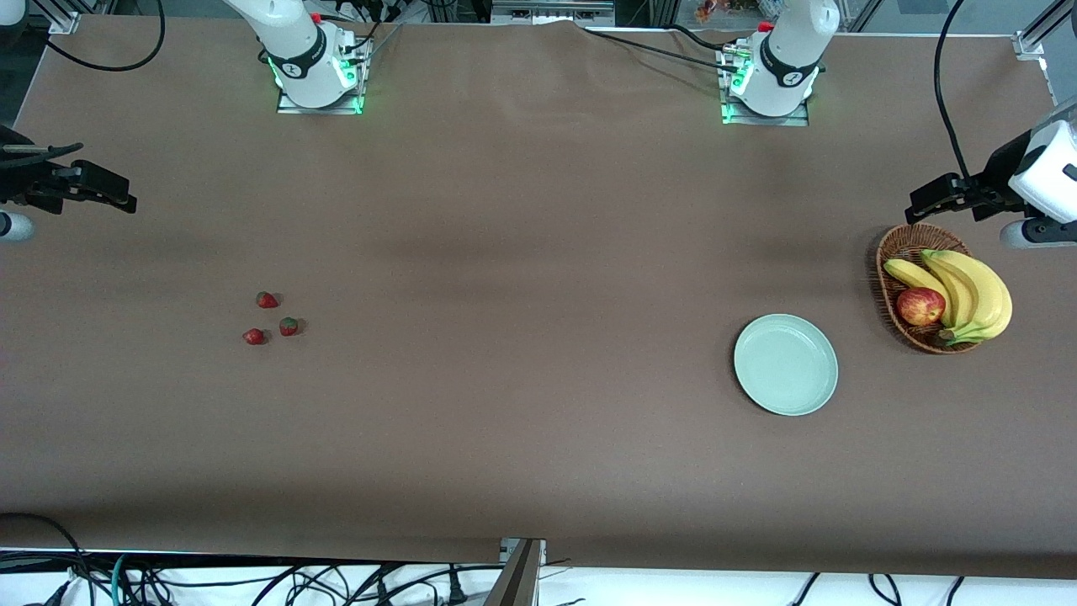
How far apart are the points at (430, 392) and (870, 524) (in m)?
0.834
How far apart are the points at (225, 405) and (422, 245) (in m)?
0.484
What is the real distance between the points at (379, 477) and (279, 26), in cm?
87.8
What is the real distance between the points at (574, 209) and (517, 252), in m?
0.157
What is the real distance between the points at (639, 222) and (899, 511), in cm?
72.0
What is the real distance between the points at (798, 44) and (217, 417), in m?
1.326
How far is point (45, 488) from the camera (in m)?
0.997
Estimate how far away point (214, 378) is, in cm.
106.0
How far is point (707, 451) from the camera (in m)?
1.017
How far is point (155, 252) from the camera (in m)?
1.147
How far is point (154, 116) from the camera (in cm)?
125.7
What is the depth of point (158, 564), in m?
0.971
